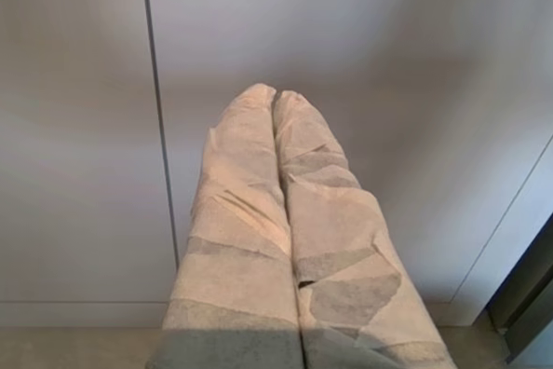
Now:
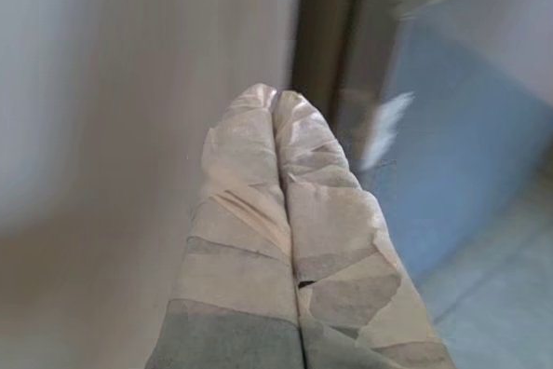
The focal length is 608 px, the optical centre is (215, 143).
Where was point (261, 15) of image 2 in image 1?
out of view
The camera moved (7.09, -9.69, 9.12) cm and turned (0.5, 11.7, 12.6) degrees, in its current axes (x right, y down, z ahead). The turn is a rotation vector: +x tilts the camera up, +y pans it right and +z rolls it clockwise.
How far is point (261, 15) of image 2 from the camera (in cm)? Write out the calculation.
In image 1: out of view, so can't triangulate
Depth: about 47.5 cm
